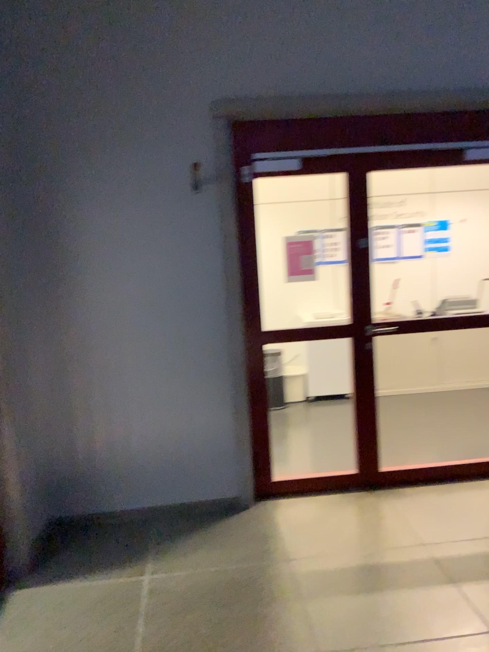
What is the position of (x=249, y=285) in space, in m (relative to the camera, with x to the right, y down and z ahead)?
(0.04, -0.21, 3.35)

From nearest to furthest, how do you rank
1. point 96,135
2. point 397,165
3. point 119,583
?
point 119,583, point 96,135, point 397,165

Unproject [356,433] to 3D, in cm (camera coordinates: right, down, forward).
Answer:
(75, 76, 360)

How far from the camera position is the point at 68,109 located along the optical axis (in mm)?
3084

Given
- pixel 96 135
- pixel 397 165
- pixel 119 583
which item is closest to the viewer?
pixel 119 583

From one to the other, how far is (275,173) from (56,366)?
5.79ft

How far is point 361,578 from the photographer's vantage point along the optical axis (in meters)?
2.60

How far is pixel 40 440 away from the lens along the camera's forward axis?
3.28 metres

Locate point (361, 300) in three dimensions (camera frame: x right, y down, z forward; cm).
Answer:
(75, -12, 344)

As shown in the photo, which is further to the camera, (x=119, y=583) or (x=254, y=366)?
(x=254, y=366)

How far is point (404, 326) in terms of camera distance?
3.49 m

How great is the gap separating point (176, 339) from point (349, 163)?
1.52 meters

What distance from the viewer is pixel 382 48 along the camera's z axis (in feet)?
10.5

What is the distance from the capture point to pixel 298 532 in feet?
10.1

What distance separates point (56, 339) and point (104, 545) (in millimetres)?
1221

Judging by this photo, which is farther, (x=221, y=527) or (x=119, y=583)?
(x=221, y=527)

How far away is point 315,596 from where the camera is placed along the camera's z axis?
8.16 feet

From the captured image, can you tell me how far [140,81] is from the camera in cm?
311

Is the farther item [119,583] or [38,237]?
[38,237]

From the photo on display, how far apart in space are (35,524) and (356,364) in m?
2.17

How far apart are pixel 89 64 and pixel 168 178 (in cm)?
77

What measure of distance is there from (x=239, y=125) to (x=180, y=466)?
6.99ft

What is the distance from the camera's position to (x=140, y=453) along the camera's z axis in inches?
132
